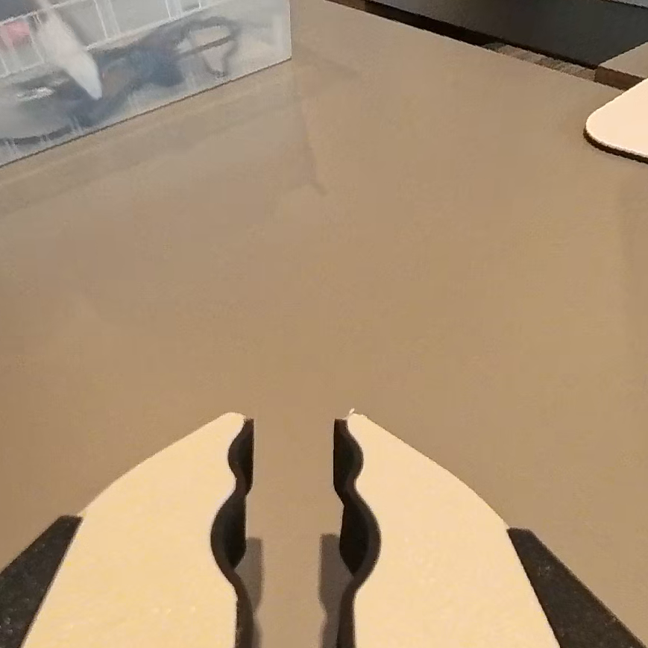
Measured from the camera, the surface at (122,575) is 77 millimeters away.
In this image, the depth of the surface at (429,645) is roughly 69 millimeters.
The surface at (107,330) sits 291 millimeters from the camera.
